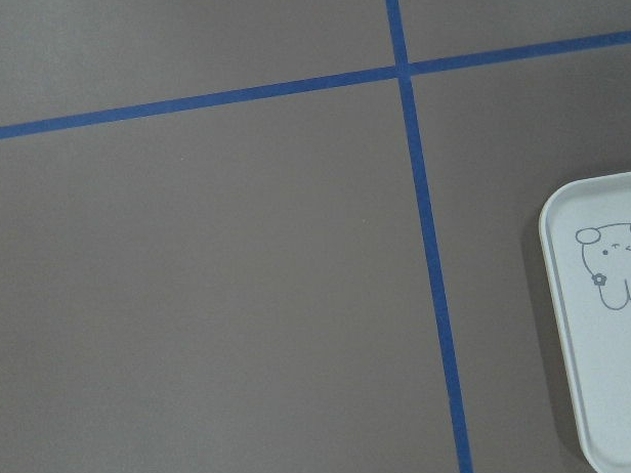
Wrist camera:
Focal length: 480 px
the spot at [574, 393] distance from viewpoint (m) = 0.35
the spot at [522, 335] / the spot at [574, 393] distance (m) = 0.05
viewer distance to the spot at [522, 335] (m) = 0.36
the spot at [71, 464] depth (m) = 0.36
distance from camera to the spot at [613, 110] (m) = 0.36
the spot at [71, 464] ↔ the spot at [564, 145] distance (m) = 0.45
